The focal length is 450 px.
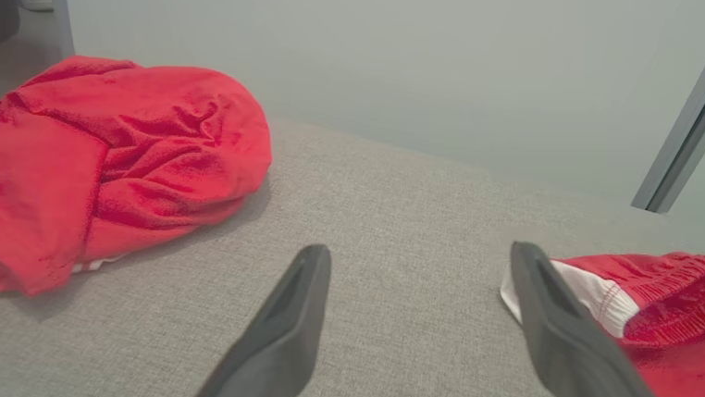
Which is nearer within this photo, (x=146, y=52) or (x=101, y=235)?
(x=101, y=235)

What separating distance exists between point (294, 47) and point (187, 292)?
0.541 meters

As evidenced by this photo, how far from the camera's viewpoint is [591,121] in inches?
25.74

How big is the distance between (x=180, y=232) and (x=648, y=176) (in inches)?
27.54

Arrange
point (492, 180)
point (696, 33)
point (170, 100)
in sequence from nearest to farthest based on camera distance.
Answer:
point (170, 100) → point (492, 180) → point (696, 33)

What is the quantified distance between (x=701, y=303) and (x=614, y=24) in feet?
1.622

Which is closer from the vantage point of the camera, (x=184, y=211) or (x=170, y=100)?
(x=184, y=211)

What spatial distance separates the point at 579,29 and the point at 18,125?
24.58 inches

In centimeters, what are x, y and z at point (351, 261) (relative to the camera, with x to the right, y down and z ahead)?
(0.0, 3.9, 28.4)

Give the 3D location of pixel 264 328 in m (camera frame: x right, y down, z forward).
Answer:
(-0.015, 0.022, 0.080)

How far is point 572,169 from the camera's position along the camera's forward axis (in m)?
0.697

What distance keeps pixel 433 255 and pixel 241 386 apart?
240 mm

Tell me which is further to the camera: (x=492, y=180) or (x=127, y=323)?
(x=492, y=180)

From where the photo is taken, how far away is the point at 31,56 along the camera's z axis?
1562mm

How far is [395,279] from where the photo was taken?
0.899 ft

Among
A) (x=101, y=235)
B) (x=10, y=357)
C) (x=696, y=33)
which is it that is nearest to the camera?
(x=10, y=357)

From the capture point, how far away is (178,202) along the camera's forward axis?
0.901 ft

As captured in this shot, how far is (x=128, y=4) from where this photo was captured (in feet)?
2.475

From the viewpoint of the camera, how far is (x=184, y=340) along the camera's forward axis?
0.228m

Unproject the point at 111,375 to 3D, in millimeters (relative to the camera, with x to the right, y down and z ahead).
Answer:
(-105, 78, 212)

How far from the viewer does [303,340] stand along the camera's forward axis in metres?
0.081

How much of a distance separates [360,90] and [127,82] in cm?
43.2

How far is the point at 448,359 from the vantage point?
227mm
